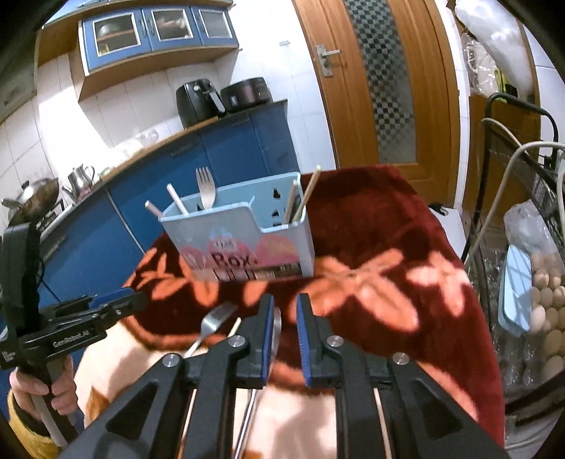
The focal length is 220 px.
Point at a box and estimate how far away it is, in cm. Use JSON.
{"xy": [240, 239], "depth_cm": 24.5}
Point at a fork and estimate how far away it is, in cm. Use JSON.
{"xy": [207, 185], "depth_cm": 27.6}
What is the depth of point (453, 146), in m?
0.89
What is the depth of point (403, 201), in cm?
31.6
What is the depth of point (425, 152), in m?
0.98
